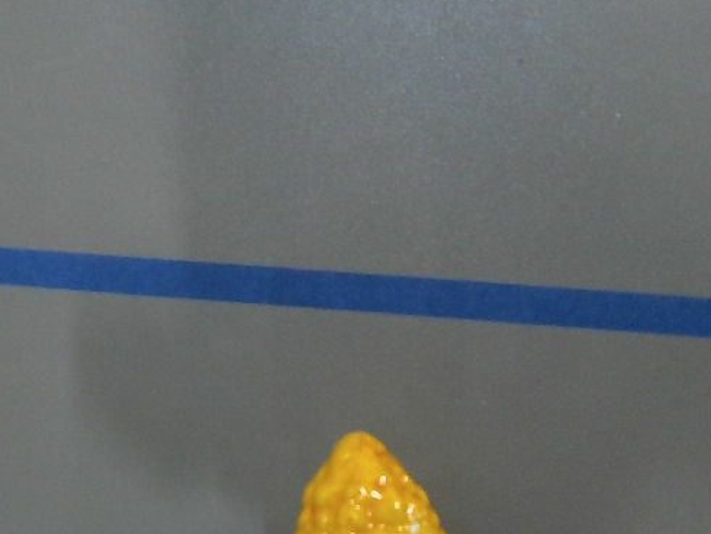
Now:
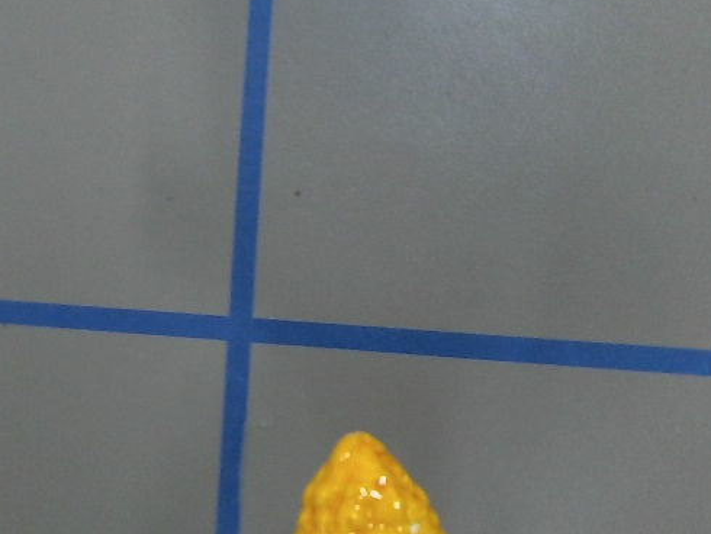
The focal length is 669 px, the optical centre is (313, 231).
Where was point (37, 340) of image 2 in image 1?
out of view
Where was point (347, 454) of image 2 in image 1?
moved
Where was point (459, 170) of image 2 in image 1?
[182, 24]
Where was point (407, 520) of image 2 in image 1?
moved
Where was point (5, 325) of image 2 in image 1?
out of view
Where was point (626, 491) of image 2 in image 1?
hidden
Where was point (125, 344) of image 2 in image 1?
out of view
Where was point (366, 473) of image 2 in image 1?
moved
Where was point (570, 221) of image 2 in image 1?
[339, 101]
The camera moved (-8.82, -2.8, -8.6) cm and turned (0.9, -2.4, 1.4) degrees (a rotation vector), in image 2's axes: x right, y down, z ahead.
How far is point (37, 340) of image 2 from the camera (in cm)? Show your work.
In image 1: out of view, so can't triangulate
Depth ≈ 28.5 cm
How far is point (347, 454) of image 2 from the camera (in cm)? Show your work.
In image 1: it moved, so can't triangulate
Depth ≈ 15.2 cm
